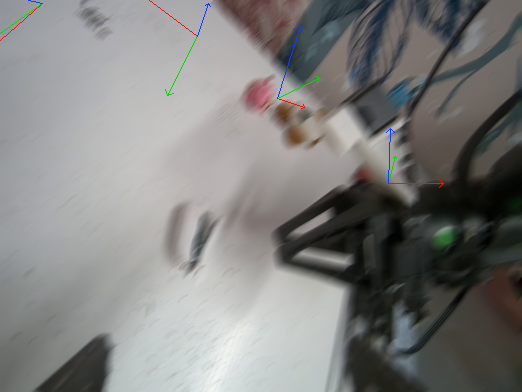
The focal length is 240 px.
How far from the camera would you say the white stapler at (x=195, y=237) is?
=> 0.251 meters.
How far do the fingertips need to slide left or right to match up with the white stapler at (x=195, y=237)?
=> Left by 0.030 meters.
